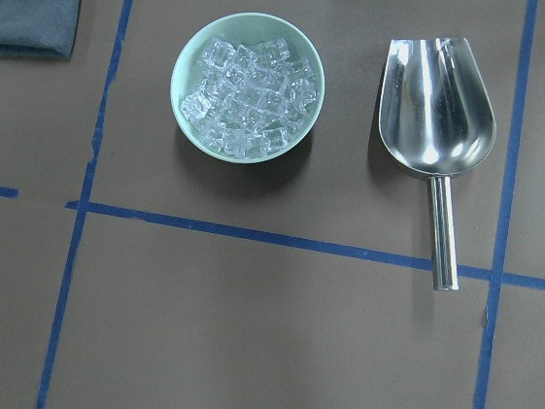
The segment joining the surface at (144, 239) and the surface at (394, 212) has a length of 244 mm.
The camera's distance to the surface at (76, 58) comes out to 468 mm.
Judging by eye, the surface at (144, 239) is 442 mm from the camera.
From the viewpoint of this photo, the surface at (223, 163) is 444 mm away.
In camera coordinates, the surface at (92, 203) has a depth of 450 mm.
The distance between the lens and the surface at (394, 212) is 426 mm.
